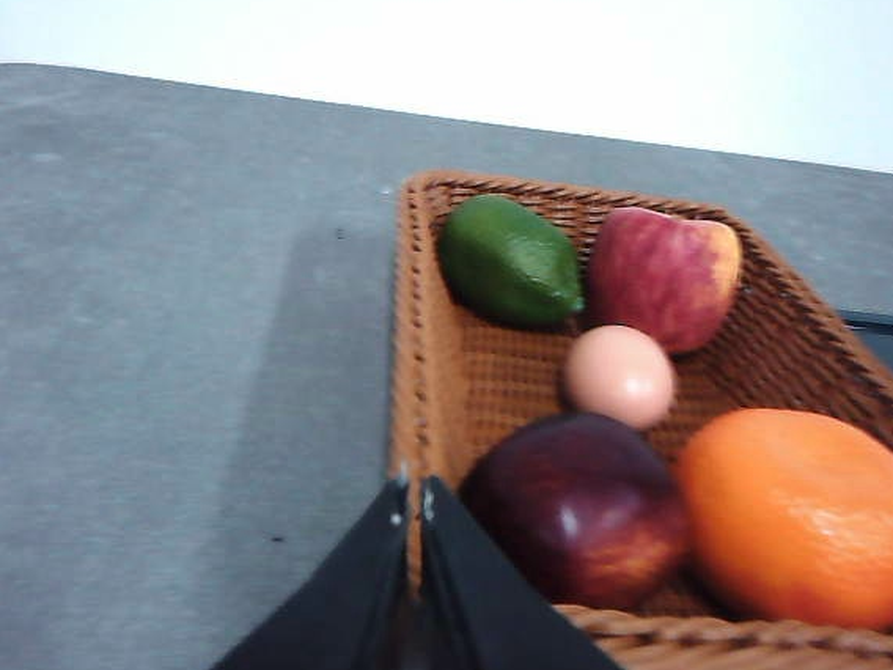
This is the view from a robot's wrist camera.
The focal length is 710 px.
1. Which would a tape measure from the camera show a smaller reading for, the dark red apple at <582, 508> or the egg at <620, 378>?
The dark red apple.
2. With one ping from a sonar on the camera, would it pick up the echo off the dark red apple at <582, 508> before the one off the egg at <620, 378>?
Yes.
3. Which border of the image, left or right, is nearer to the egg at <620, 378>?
Right.
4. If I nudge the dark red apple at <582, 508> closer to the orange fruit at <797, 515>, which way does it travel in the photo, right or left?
Right.
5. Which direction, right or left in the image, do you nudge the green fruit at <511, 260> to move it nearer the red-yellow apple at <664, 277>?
Right.
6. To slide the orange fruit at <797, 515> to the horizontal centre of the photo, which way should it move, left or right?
Left.
